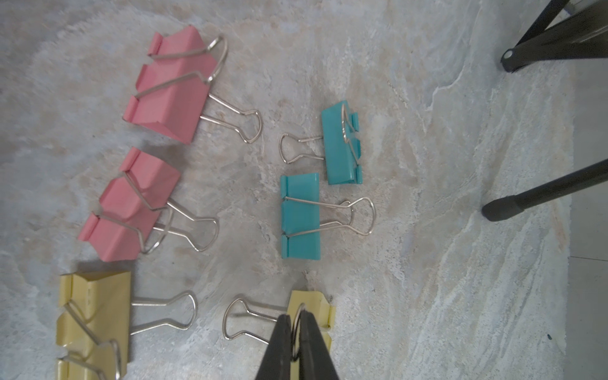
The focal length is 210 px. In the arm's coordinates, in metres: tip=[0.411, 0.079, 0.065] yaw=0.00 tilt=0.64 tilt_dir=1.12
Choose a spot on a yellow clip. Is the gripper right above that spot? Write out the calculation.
Yellow clip: at (312, 304)
Spot straight below the gripper: (272, 290)
Offset right in the image ~ 0.025 m
Offset up in the image ~ -0.007 m
Image right, in the arm's axes = (cos(yaw), sin(yaw)) = (cos(0.00), sin(0.00)) = (1.000, 0.000)
Image up, in the arm's axes = (-sin(yaw), cos(yaw)) = (0.000, 1.000)
Move = offset right * image right + offset up * image up = 0.025 * (1.000, 0.000) + (-0.007) * (0.000, 1.000) = (0.025, -0.007) m
Target = tip + move = (0.411, 0.079) + (0.025, -0.007) = (0.436, 0.072) m
Distance to move = sqrt(0.025**2 + (-0.007)**2) = 0.026 m
Lined up (within 0.02 m)? 0.026 >= 0.02, so no
